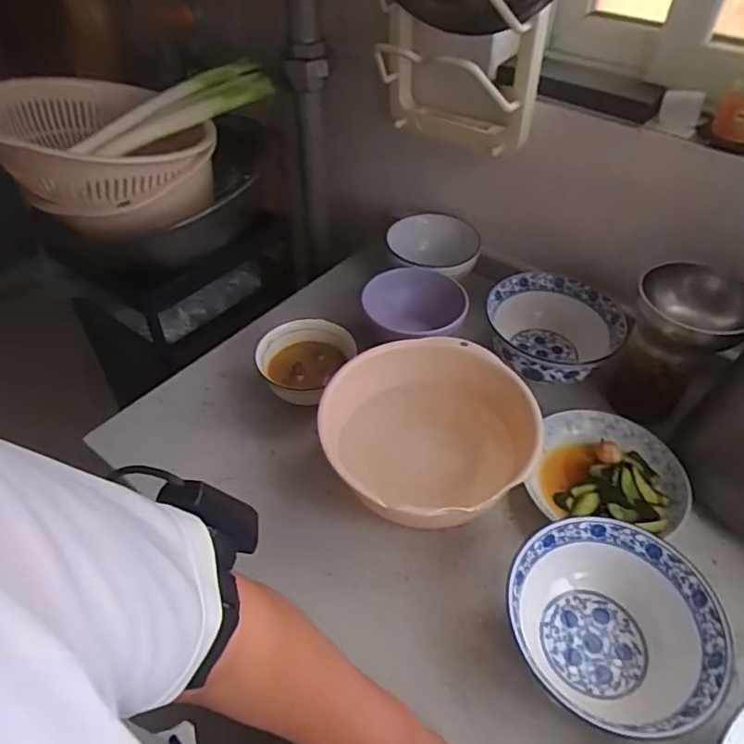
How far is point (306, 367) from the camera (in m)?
0.685
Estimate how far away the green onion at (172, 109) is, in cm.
79.0
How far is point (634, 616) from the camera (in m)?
0.453
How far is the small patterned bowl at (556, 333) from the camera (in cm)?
74.3
